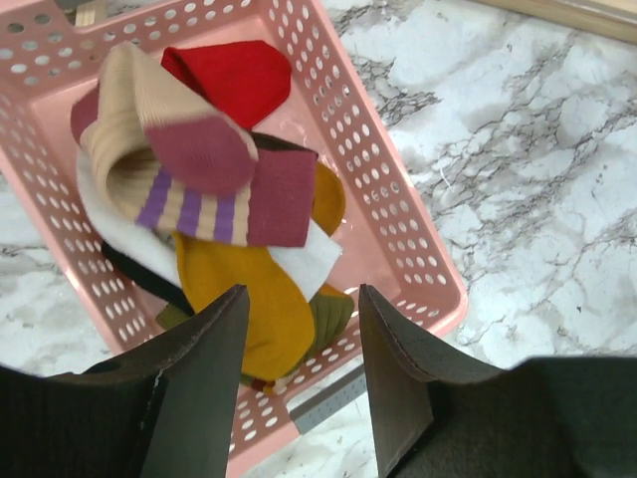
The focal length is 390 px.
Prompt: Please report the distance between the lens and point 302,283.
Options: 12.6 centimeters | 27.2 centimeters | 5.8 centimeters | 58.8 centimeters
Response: 27.2 centimeters

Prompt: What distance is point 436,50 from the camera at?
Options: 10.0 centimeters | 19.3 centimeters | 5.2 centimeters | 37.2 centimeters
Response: 37.2 centimeters

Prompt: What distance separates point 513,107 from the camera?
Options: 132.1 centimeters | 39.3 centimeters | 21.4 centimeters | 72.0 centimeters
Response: 39.3 centimeters

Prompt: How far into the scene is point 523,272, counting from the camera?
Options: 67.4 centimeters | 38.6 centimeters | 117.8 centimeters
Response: 38.6 centimeters

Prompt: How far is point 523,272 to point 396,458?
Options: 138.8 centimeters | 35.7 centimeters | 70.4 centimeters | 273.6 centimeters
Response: 35.7 centimeters

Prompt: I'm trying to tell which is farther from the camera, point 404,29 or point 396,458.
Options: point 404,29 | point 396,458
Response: point 404,29

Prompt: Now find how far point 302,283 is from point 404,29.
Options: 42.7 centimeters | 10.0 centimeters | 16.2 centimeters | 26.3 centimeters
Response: 26.3 centimeters

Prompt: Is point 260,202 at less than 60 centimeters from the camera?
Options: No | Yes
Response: Yes

